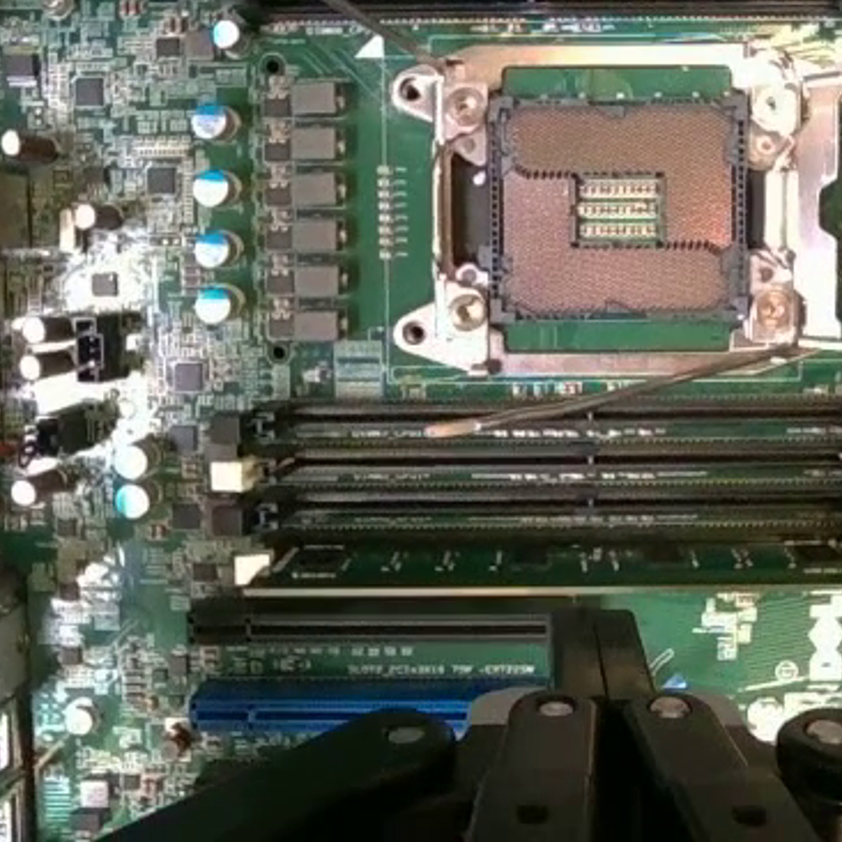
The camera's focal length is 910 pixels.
How wide is the CPU socket, so I know how far to open the claw, in mm?
=> It measures about 58 mm.
What distance is the ram from the camera at, in mm?
=> Looks like 200 mm.
